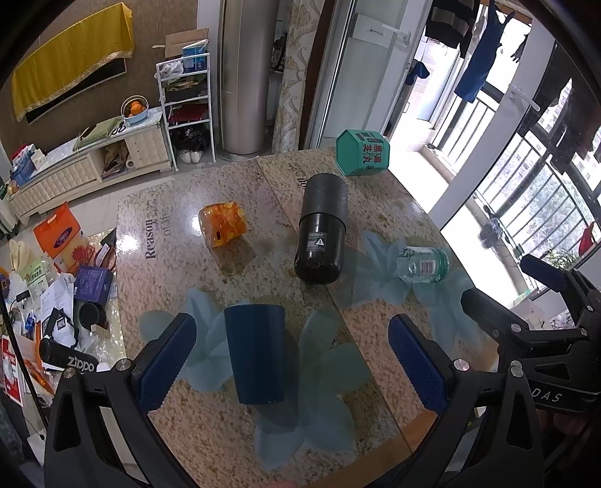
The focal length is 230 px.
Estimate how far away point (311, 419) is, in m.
0.245
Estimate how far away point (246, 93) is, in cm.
121.4
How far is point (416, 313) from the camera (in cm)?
34.6
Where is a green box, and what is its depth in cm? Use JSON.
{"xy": [363, 152], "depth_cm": 43.5}
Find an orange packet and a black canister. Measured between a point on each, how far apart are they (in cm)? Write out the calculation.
Orange packet: at (224, 224), depth: about 32.0 cm
Black canister: at (321, 229), depth: about 32.0 cm
Difference across the image: about 13.9 cm
Depth difference = 32.0 - 32.0 = 0.0 cm
Distance = sqrt(difference across the image^2 + depth difference^2) = sqrt(13.9^2 + 0.0^2) = 13.9 cm
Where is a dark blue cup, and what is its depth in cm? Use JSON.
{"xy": [257, 355], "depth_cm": 22.8}
